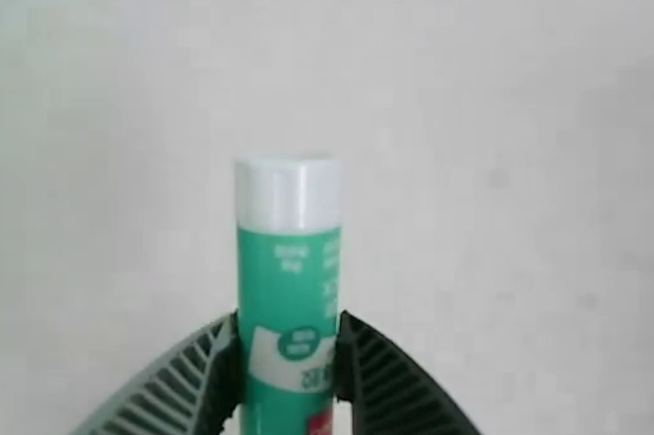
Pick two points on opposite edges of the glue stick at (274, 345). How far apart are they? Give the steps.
Actual size: about 1.9 cm
Edges: (242, 345), (333, 345)
Size in the image = 333 - 242 = 91 px
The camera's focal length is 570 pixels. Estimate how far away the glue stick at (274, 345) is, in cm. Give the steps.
Depth = focal length * actual size / size in the image = 570 * 1.9 / 91 = 11.9 cm
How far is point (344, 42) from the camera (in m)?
0.238
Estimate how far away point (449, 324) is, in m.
0.243
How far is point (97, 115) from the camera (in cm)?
26.4
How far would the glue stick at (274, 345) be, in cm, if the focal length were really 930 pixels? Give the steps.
Depth = focal length * actual size / size in the image = 930 * 1.9 / 91 = 19.4 cm
